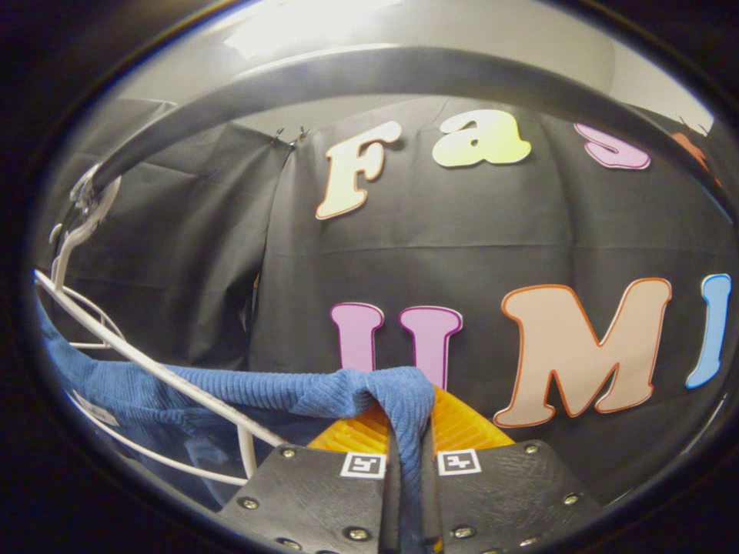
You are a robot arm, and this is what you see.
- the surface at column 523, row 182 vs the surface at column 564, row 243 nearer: surface at column 564, row 243
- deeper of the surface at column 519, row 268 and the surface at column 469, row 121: surface at column 469, row 121
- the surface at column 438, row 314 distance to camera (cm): 41.6
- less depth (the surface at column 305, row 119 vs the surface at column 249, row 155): surface at column 249, row 155
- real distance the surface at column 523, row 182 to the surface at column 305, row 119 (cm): 98.6
